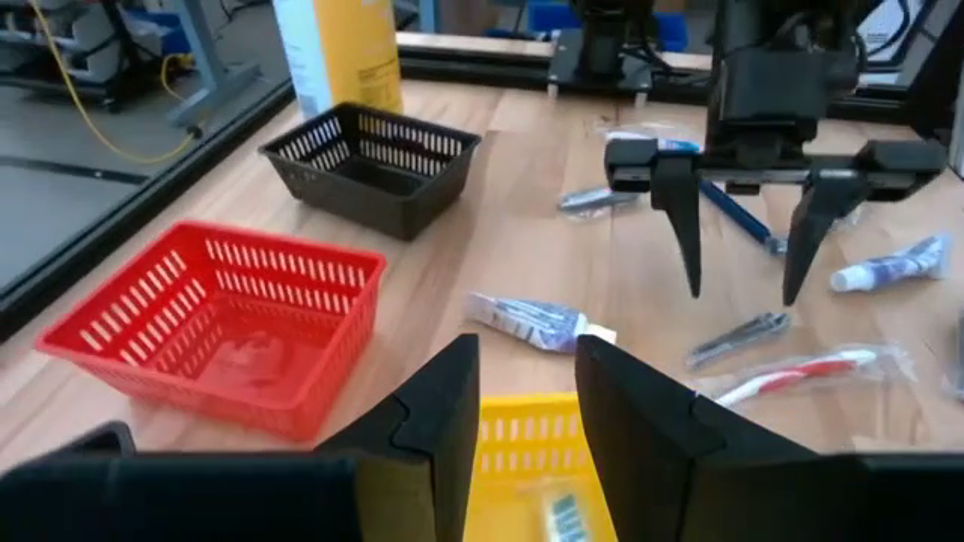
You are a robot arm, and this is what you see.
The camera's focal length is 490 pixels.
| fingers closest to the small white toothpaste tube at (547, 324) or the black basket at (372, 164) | The small white toothpaste tube. |
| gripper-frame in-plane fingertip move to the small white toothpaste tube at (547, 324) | 2.8 cm to the right and 7.9 cm down. |
